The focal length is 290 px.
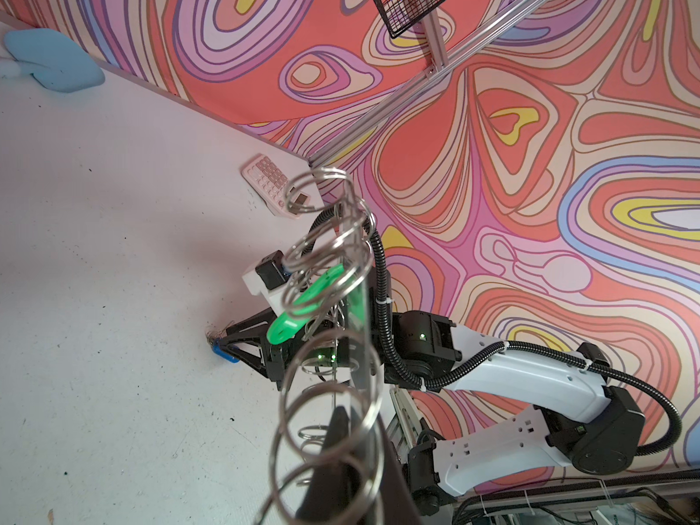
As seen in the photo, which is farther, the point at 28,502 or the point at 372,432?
the point at 28,502

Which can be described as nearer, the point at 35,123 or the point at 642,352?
the point at 35,123

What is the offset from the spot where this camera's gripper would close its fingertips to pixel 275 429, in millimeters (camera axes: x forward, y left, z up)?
(336, 108, -177)

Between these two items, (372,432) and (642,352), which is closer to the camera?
(372,432)

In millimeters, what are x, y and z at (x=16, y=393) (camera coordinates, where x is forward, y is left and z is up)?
(245, 272, -100)

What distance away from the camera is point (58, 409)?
261mm

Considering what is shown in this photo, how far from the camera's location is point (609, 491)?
0.64 m

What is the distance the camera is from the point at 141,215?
0.39 meters

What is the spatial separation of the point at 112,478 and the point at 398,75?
0.89 metres

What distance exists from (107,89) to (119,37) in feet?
0.29

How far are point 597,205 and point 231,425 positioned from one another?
0.81m

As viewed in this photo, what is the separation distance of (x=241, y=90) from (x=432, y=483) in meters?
0.76

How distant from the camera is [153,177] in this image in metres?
0.43

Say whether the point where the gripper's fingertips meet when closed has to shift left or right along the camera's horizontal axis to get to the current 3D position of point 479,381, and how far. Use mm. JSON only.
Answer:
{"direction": "right", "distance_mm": 153}

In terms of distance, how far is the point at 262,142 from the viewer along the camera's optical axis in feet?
2.35

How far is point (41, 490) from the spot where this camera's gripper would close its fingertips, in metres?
0.31

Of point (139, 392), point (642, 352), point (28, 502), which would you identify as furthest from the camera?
point (642, 352)

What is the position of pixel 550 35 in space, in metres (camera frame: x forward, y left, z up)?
(0.680, -0.474, 0.503)

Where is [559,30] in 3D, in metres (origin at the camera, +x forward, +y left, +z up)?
(0.671, -0.489, 0.506)

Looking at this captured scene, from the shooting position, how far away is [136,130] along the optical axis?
437 mm

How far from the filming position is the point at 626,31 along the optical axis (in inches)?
24.25

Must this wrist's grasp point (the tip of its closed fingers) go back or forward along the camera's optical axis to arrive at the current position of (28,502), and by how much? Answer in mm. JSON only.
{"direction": "forward", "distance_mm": 135}

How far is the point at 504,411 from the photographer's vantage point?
74.9 centimetres

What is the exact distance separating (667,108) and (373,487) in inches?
35.39

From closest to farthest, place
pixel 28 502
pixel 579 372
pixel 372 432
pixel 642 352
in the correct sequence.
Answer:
pixel 372 432
pixel 28 502
pixel 579 372
pixel 642 352

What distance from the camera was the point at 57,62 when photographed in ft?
1.20

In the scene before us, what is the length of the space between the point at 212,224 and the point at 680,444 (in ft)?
3.32
